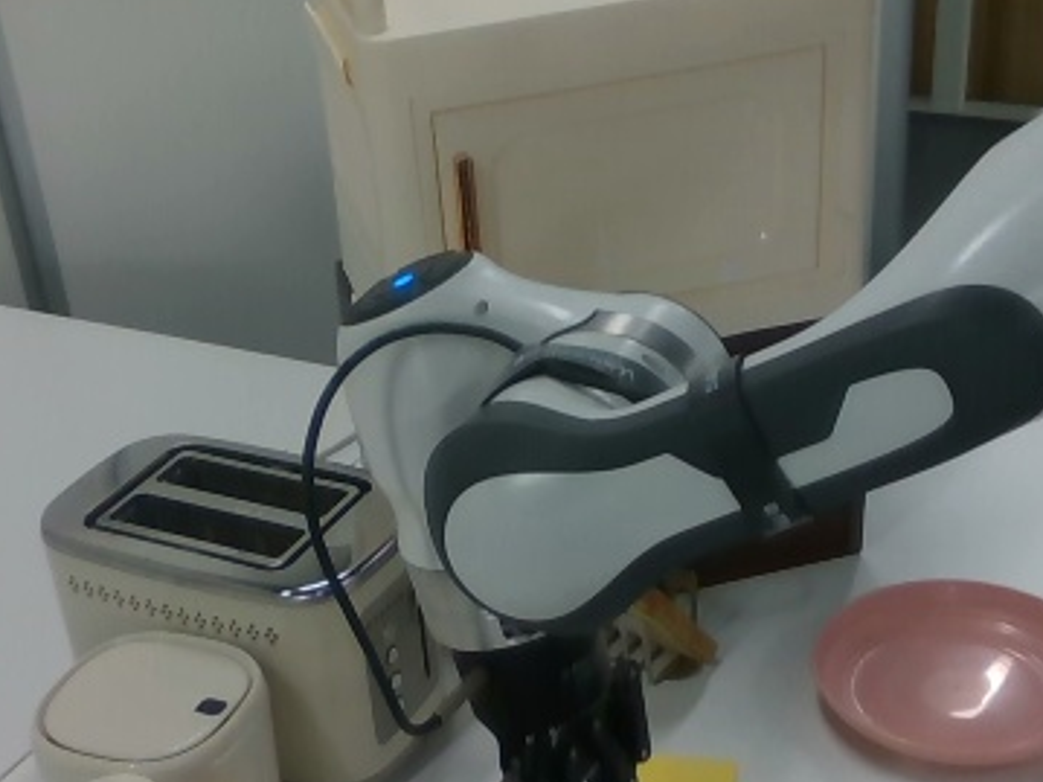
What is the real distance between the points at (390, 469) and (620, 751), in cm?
22.1
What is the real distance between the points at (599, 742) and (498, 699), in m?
0.078
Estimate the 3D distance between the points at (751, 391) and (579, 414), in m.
0.077
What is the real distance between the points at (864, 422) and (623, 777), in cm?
36.0
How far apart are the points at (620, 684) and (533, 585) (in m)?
0.268
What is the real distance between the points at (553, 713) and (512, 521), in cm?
20.3
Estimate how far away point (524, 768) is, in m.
0.877
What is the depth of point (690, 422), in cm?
65.2
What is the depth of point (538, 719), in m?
0.864
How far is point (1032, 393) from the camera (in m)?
0.614
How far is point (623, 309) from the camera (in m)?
0.768
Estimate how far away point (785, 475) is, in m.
0.649
